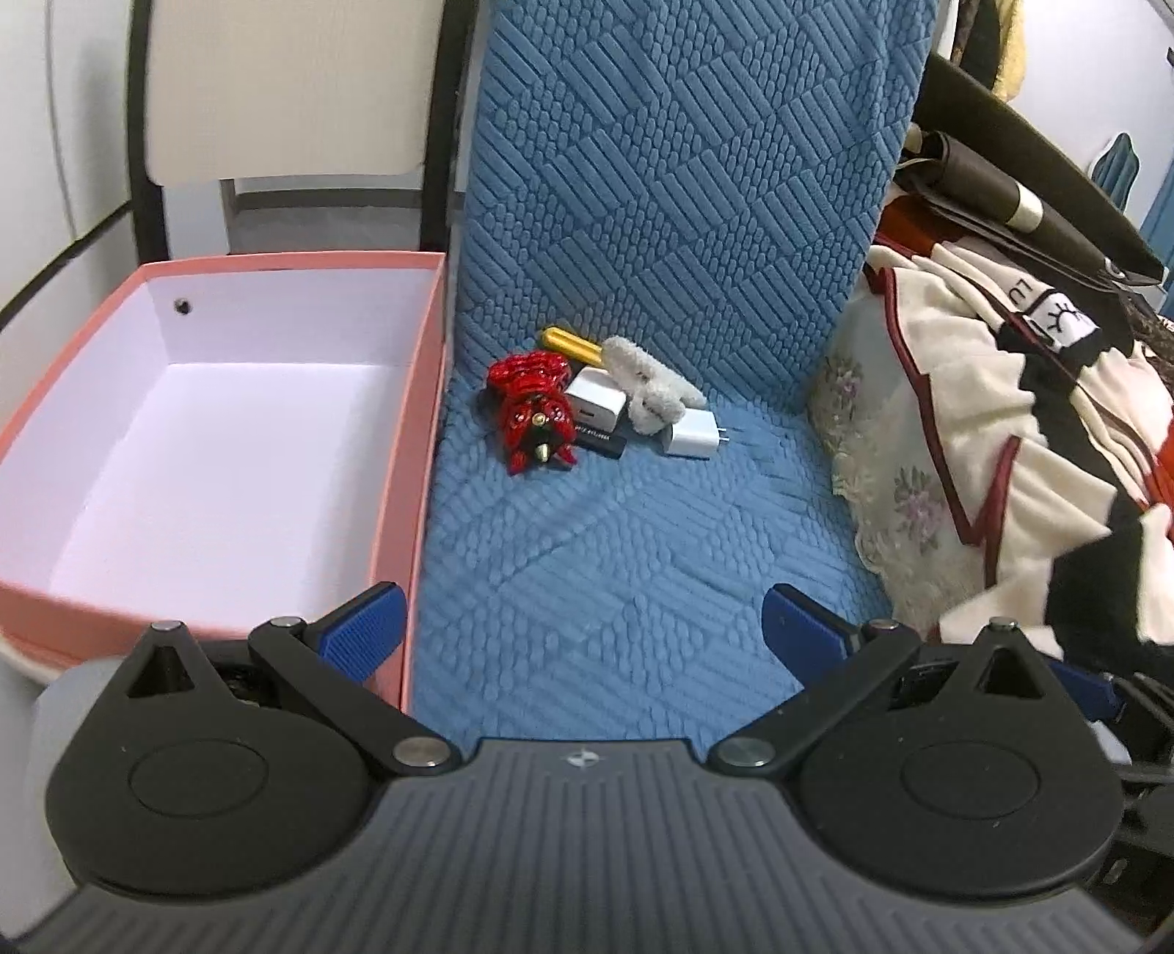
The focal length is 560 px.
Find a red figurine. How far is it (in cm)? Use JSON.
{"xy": [536, 412], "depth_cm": 43.7}
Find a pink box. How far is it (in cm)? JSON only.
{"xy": [221, 455], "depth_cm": 40.2}
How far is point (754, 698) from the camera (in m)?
0.34
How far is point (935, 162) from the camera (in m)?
0.46
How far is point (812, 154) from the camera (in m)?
0.40
